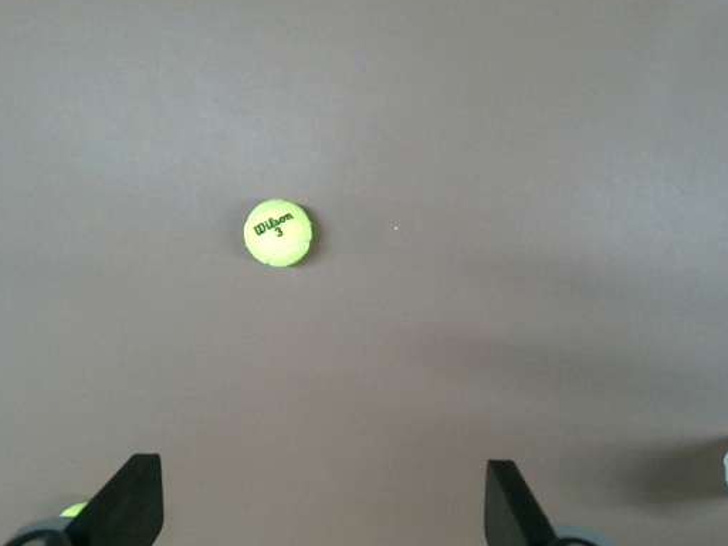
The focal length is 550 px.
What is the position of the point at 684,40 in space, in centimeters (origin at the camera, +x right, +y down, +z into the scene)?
(32.5, -23.6, 55.9)

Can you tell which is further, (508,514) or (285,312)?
(285,312)

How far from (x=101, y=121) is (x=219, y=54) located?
14.7 cm

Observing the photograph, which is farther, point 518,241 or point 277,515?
point 277,515

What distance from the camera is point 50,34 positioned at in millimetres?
579

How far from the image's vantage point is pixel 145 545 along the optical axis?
14.0 centimetres

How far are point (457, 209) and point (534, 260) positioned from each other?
100 millimetres

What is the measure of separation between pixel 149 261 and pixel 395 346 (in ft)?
0.947

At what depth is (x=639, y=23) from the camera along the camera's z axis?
55.9cm

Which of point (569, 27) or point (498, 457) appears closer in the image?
point (569, 27)

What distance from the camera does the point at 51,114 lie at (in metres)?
0.590

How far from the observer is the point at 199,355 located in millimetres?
620

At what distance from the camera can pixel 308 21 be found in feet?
1.867

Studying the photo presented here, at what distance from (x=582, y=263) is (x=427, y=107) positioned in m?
0.235

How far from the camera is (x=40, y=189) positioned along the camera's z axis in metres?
0.601

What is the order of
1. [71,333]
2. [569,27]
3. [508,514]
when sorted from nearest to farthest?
[508,514] → [569,27] → [71,333]

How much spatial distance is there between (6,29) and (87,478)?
1.677ft

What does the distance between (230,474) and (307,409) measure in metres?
0.123

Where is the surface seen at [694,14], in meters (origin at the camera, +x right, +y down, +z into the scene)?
(0.333, -0.260, 0.556)

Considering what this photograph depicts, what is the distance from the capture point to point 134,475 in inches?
5.33

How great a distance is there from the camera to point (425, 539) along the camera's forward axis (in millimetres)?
640

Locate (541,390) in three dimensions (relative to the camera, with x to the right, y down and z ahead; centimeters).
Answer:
(19.8, 13.2, 61.3)

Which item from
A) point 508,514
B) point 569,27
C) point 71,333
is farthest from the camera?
point 71,333
